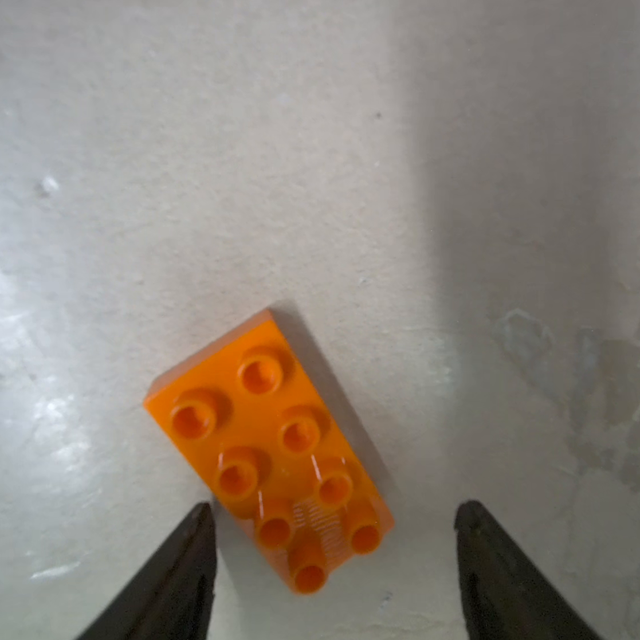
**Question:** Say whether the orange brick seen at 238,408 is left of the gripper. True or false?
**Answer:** True

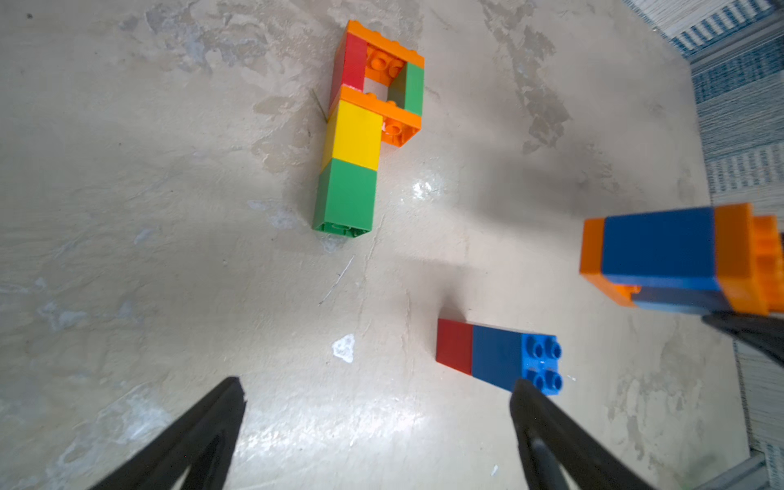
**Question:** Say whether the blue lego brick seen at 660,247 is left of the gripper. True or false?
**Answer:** False

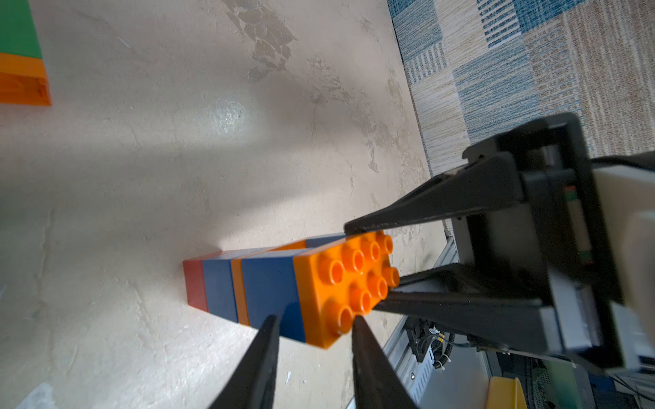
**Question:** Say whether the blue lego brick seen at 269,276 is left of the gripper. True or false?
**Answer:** True

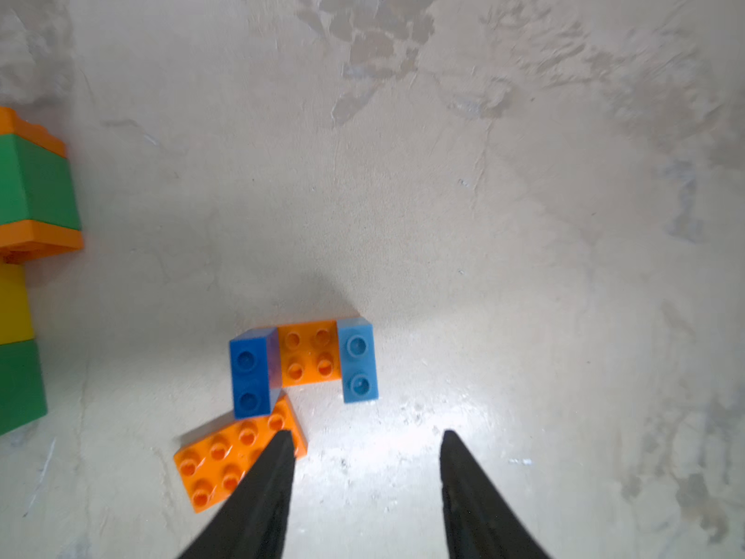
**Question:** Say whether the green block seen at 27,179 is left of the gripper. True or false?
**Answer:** True

